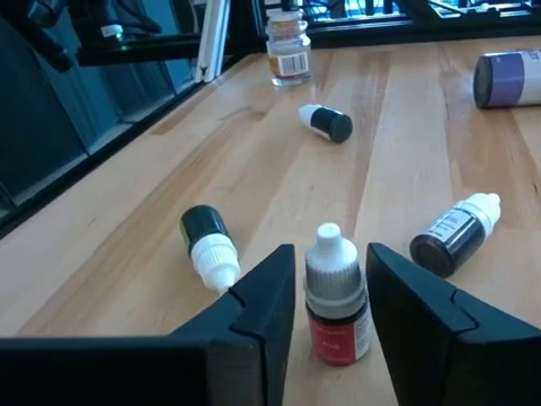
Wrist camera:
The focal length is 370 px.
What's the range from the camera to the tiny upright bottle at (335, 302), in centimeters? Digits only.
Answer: 9.8
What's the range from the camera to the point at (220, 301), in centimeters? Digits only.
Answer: 7.2
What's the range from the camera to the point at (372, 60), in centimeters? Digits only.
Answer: 37.9
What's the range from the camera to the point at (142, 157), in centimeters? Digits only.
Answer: 26.8
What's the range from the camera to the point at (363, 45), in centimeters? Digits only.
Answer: 43.1
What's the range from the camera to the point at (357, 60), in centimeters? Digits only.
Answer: 38.7
